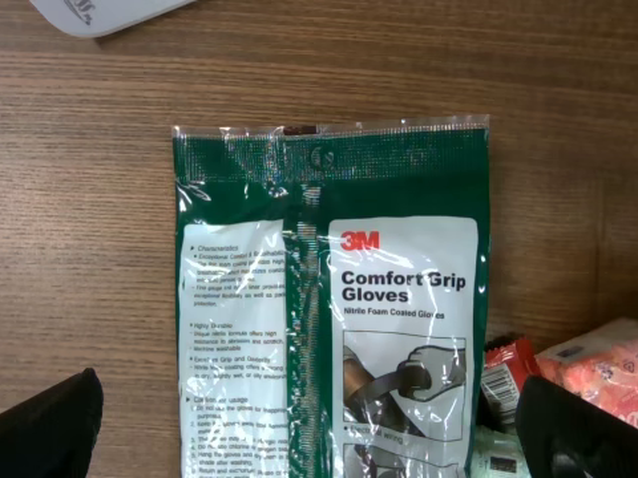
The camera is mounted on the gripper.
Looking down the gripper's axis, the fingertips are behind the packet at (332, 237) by 9.4 cm.
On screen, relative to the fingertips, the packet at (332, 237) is higher.
